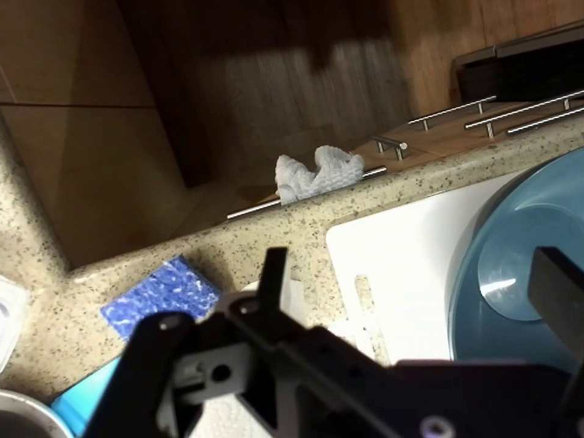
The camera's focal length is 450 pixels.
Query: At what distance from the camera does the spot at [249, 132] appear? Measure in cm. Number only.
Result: 125.0
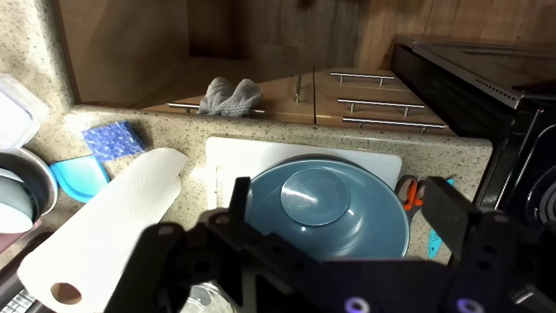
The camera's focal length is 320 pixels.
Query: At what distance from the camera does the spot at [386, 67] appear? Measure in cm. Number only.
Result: 131.5
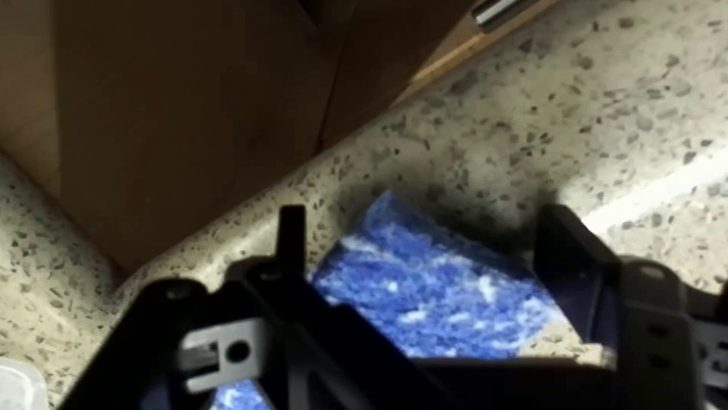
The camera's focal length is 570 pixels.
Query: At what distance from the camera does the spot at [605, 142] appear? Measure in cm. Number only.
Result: 16.0
